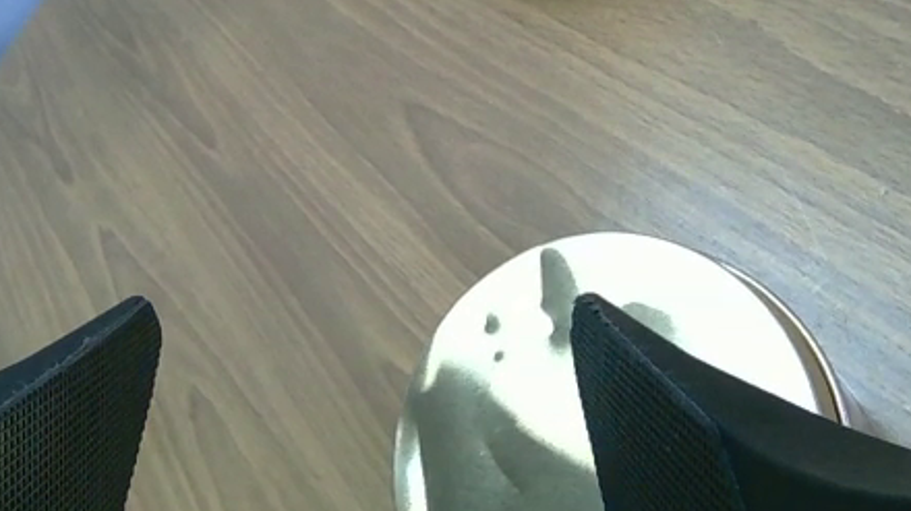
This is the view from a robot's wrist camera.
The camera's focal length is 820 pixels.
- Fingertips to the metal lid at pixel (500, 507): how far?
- 44 millimeters
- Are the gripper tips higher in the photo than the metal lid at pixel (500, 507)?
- yes
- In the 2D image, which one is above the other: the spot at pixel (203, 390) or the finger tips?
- the finger tips
